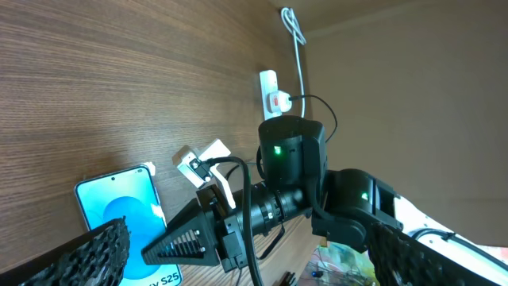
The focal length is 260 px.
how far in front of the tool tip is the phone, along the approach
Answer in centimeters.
14.7 cm
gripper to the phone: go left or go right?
left
